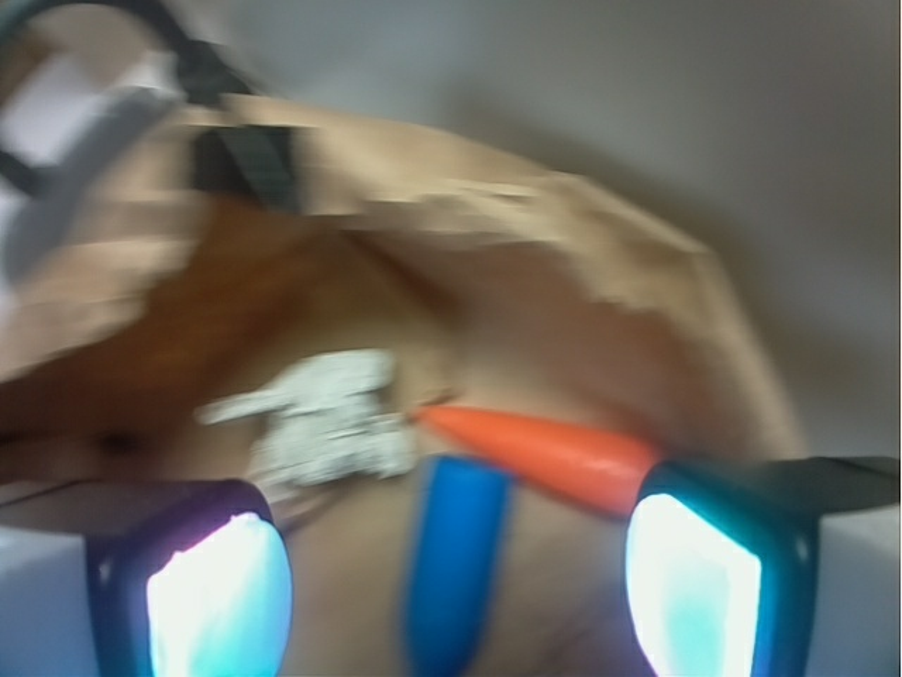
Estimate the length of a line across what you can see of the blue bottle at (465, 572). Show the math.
Real span: about 3.2 cm
Edges: (412, 562), (495, 578)
Span in the image = sqrt((495 - 412)^2 + (578 - 562)^2) = 85 px
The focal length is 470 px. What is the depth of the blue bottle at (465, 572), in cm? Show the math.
Distance = focal length * real span / span in the image = 470 * 3.2 / 85 = 17.7 cm
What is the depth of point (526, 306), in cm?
19.6
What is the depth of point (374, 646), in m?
0.186
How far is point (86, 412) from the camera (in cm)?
17.8
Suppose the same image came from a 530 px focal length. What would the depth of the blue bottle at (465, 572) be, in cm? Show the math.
Distance = focal length * real span / span in the image = 530 * 3.2 / 85 = 20.0 cm
